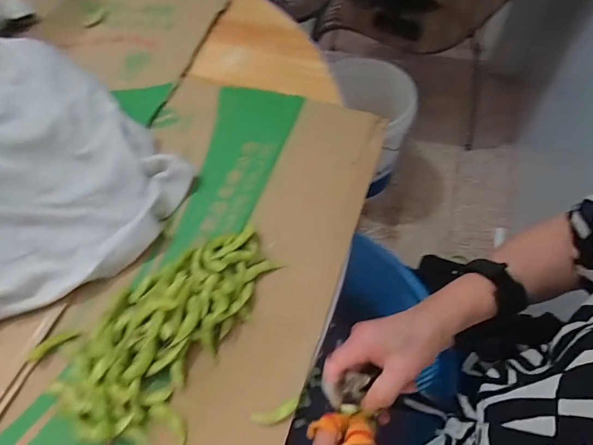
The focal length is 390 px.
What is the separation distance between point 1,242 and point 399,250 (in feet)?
3.497

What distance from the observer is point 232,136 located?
0.497 meters

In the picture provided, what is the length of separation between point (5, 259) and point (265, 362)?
29.4 cm

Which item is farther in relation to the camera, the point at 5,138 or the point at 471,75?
the point at 471,75

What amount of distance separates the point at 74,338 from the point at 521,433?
38.7 cm

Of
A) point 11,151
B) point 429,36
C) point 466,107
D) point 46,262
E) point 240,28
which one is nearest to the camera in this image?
point 46,262

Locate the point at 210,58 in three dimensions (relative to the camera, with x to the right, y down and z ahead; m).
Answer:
(-0.137, -0.261, 0.616)

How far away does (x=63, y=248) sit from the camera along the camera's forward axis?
0.415 metres

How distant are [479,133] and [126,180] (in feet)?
4.515

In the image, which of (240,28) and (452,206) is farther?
(452,206)

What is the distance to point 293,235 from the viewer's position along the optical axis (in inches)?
17.12

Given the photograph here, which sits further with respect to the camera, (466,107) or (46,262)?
(466,107)

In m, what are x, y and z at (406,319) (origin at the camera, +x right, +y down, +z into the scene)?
(0.106, 0.093, 0.372)

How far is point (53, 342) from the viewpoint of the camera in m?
0.373

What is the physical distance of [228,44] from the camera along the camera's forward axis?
0.629 m

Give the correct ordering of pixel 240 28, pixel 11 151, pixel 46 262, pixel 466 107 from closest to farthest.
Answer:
1. pixel 46 262
2. pixel 11 151
3. pixel 240 28
4. pixel 466 107

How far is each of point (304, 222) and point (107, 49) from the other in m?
0.511

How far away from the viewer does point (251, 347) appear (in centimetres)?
35.5

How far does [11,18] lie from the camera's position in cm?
67.3

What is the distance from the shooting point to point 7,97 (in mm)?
482

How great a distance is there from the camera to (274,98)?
529 millimetres

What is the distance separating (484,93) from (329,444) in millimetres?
1479

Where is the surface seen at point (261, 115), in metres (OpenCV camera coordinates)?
(-0.046, -0.141, 0.511)
